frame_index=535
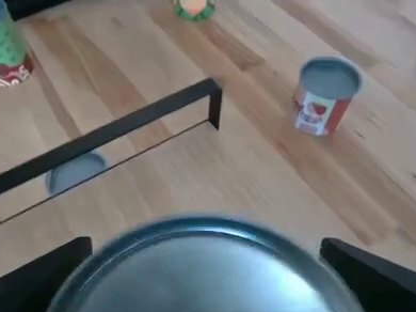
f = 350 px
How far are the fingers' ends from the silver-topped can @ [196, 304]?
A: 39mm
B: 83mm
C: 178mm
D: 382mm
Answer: A: 39mm
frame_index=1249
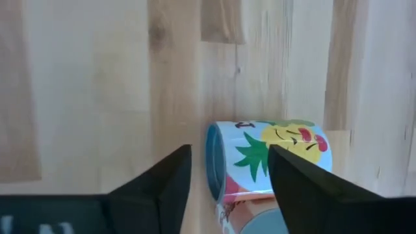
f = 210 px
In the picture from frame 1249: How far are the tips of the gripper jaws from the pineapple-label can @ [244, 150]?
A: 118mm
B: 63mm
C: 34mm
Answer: C: 34mm
